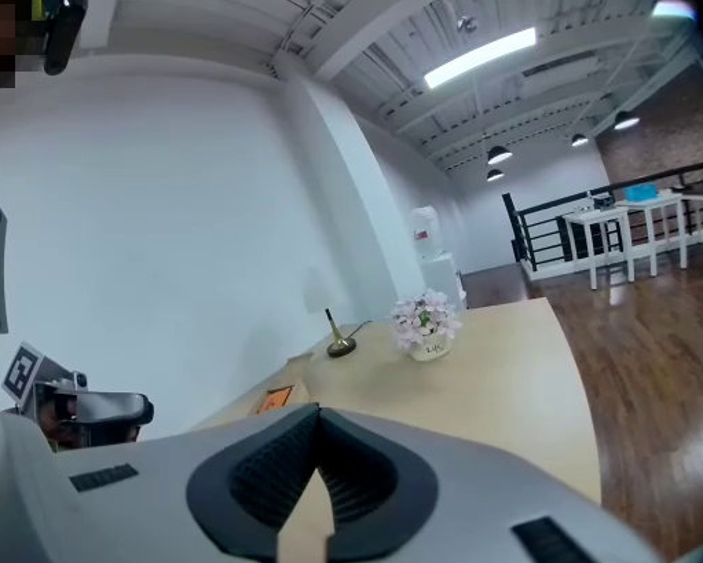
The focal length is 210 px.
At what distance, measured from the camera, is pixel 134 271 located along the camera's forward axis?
49.9 centimetres

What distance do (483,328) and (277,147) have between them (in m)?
1.447

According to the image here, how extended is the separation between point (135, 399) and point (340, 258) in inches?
51.23

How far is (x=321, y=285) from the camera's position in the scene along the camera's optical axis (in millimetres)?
782

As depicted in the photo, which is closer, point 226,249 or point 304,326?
point 226,249

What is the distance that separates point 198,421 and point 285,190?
1238 millimetres

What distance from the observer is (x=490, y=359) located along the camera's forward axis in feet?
1.559

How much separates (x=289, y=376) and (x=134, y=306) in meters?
0.603

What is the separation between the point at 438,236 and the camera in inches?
72.01

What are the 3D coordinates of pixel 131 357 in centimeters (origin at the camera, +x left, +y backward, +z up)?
(72.1, -43.1, -23.7)

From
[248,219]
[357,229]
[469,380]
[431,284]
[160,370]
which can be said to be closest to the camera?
[469,380]

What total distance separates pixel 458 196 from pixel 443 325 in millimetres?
5428

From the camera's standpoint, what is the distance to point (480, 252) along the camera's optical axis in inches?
187.72

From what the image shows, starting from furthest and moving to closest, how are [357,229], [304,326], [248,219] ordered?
[357,229], [304,326], [248,219]

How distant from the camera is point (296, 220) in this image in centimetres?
116.1

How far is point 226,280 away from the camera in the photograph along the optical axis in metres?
0.775

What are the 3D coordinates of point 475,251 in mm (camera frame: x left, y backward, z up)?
(-3005, -4814, 765)

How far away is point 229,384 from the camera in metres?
0.674

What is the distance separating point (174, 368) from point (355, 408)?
643mm

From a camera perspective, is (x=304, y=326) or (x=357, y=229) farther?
(x=357, y=229)

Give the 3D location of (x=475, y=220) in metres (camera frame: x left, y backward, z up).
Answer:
(-3.010, -4.763, 1.488)

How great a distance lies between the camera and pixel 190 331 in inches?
24.29
